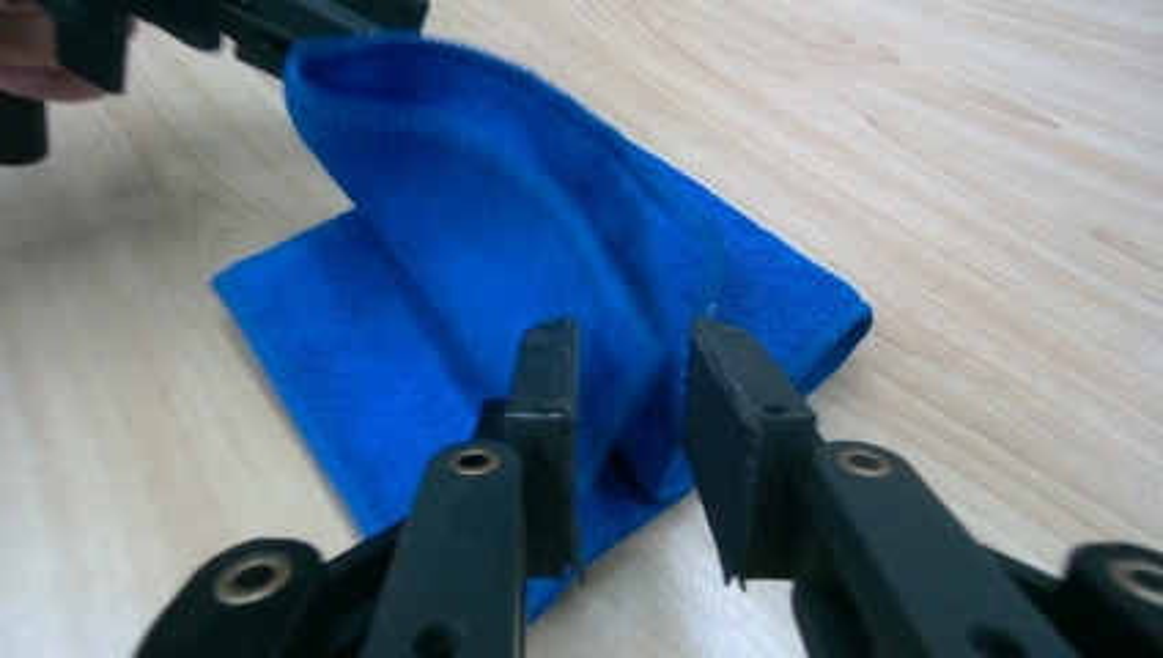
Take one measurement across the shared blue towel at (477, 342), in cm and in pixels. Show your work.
Physical size ≈ 11.6 cm
Edge pixels: (358, 522), (617, 134)
Apparent size = sqrt((617 - 358)^2 + (522 - 134)^2) = 467 px
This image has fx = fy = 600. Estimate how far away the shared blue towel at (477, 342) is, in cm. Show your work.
Distance from the camera = focal length * physical size / apparent size = 600 * 11.6 / 467 = 14.9 cm
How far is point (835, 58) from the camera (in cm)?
28.1
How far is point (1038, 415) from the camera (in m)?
0.17
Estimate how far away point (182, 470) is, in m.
0.17
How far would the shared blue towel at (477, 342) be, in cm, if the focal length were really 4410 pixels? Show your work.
Distance from the camera = focal length * physical size / apparent size = 4410 * 11.6 / 467 = 109.5 cm
